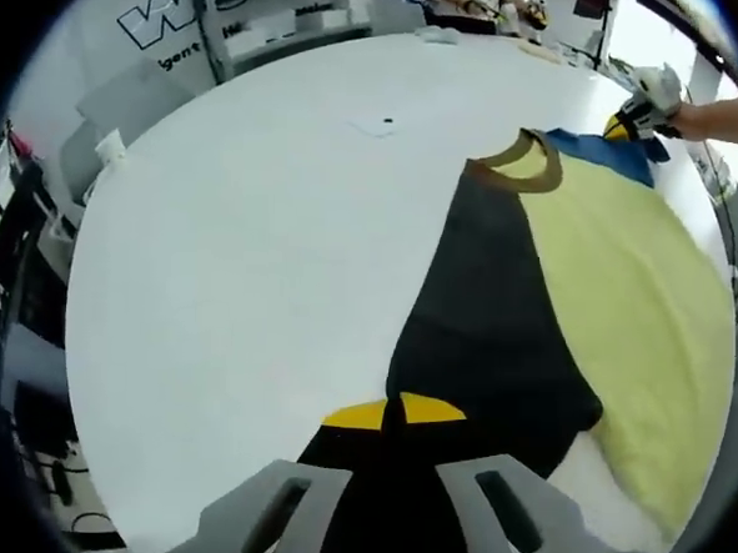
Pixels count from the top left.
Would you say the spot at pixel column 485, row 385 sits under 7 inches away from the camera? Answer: yes
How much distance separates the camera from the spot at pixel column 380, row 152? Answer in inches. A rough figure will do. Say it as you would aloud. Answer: nine inches
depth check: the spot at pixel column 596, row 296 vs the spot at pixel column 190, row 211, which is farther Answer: the spot at pixel column 190, row 211
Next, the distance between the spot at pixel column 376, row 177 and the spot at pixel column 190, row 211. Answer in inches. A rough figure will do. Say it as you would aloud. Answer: seven inches
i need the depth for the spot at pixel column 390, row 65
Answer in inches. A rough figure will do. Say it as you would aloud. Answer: fifteen inches
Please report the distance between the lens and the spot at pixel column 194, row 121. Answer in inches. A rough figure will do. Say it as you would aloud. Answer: fourteen inches
